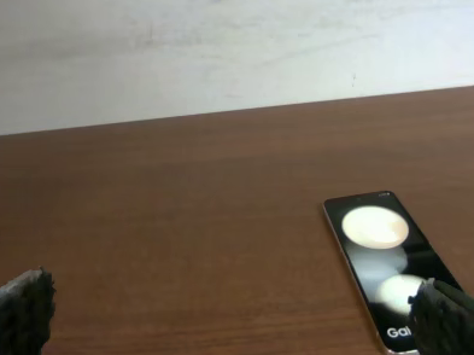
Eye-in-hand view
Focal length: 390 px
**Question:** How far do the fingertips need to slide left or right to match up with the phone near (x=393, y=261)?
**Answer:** 4.8 inches right

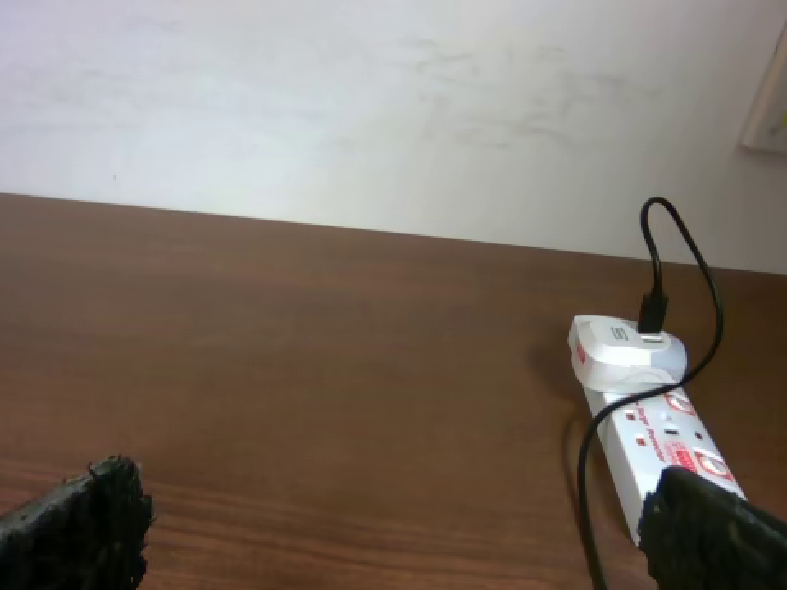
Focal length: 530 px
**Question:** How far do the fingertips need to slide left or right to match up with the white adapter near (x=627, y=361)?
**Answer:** 5.7 inches right

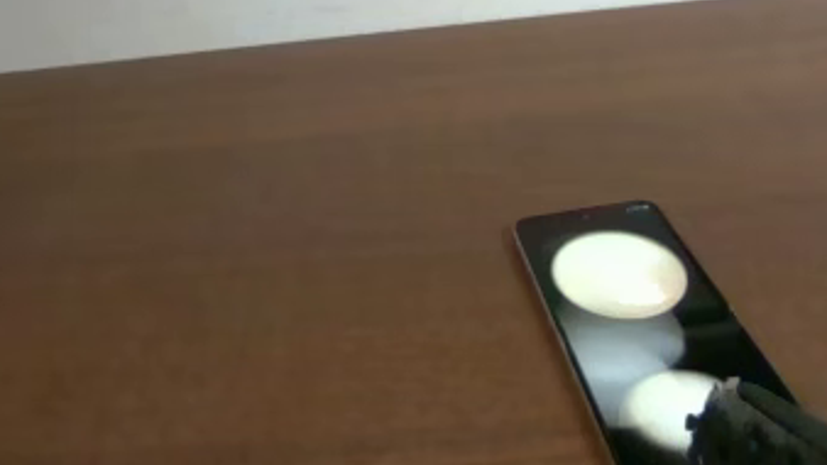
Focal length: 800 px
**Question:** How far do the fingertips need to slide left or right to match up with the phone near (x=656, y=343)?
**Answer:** 4.8 inches right

